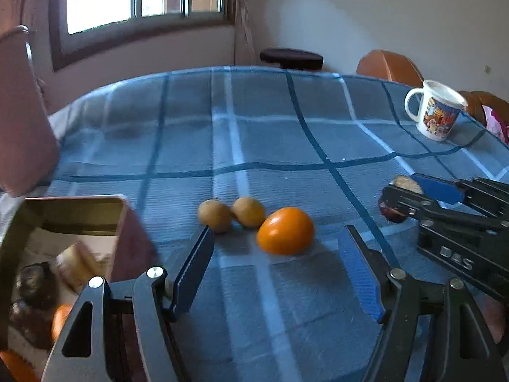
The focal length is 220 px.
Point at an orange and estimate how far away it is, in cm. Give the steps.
Location: (287, 231)
Opposite edges: (264, 250), (308, 215)
Apparent span = √((308 - 264)² + (250 - 215)²) = 56 px
Physical span ≈ 3.9 cm
Distance from the camera = focal length × physical span / apparent span = 220 × 3.9 / 56 = 15.3 cm
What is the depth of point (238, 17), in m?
1.89
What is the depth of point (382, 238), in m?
0.17
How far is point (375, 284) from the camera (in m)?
0.07
